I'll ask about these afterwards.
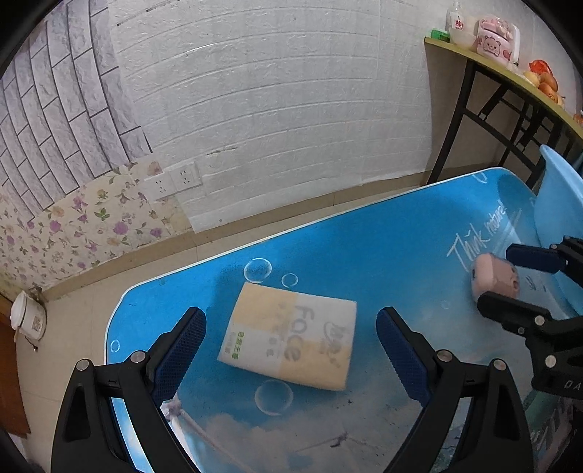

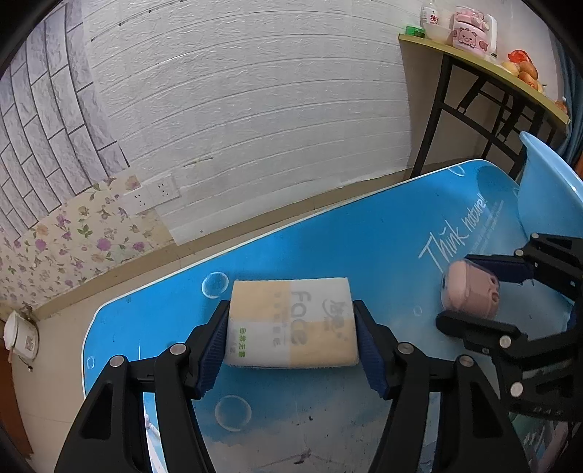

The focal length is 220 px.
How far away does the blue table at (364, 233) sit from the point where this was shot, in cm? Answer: 16.1 centimetres
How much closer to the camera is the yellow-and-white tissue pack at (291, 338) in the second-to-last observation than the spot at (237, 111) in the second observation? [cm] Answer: 41.1 centimetres
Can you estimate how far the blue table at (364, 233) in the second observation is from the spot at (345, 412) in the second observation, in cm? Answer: 12.3 centimetres
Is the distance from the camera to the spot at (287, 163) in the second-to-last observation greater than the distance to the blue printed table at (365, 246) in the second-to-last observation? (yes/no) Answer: Yes
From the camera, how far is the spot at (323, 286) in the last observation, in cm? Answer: 11.3 centimetres
